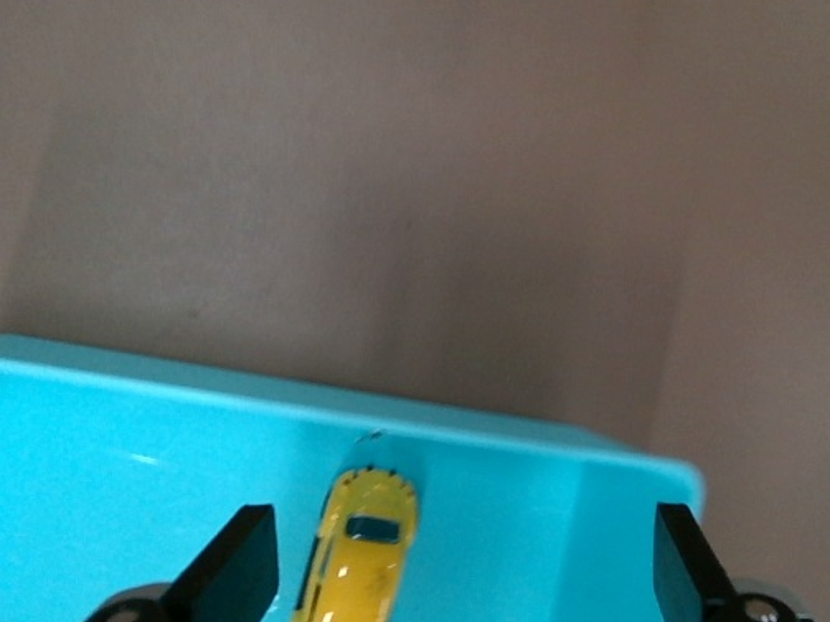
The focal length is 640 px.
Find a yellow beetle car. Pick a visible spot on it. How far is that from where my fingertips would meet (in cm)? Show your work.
Where the fingertips would meet: at (466, 516), depth ≈ 16.4 cm
Yellow beetle car: at (367, 527), depth ≈ 28.0 cm
Forward = object depth - fingertip depth = 28.0 - 16.4 = 11.6 cm
Right of the fingertips ≈ -5.1 cm
Down from the fingertips ≈ 4.9 cm
Straight-line distance = √(forward² + right² + down²) = √(11.6² + (-5.1)² + 4.9²) = 13.6 cm
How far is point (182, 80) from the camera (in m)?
0.288
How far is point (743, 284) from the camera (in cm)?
37.3
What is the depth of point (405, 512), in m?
0.294
